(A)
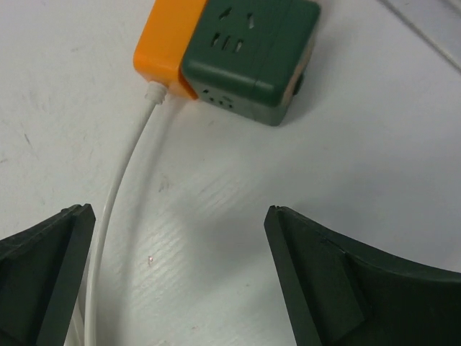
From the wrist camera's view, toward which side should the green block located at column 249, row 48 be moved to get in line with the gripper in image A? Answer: left
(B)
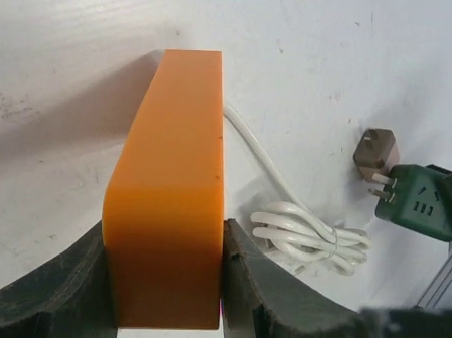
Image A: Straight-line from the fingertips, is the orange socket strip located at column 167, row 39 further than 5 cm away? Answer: yes
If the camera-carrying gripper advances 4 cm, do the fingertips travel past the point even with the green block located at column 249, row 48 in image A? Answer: no
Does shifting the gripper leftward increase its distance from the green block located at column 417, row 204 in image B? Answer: yes
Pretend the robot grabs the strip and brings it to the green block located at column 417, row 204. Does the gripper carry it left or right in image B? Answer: right
